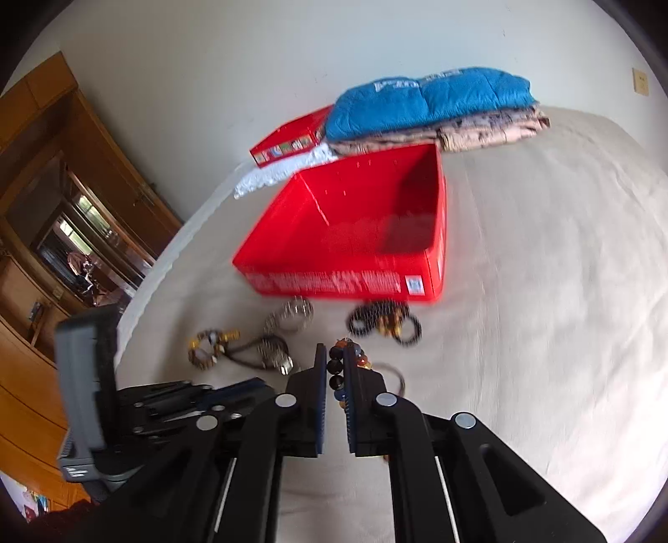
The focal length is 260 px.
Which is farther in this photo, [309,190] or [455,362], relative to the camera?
[309,190]

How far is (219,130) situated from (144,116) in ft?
1.82

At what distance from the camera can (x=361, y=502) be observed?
150 mm

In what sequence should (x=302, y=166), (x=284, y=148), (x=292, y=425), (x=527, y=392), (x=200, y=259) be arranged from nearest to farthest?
(x=292, y=425) < (x=527, y=392) < (x=200, y=259) < (x=302, y=166) < (x=284, y=148)

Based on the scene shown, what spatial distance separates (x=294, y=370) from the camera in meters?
0.26

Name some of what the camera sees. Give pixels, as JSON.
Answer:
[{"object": "multicoloured bead bracelet", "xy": [339, 368]}, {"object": "wooden cabinet", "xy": [26, 393]}, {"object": "red lid", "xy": [287, 135]}]

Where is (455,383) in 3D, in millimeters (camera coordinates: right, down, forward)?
(101, 81, 184)

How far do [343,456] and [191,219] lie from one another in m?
0.89

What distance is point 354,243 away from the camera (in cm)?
34.3

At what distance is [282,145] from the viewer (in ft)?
2.06

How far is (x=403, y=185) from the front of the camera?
0.38 m

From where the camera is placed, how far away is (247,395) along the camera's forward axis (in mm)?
169

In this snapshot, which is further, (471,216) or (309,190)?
(309,190)

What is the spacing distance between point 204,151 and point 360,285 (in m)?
1.18

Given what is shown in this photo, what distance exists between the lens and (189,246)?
0.63 m

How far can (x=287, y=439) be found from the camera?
6.8cm

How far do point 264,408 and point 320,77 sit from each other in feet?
2.94

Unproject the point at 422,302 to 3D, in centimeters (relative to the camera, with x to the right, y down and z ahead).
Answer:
(8.7, 1.7, 24.3)
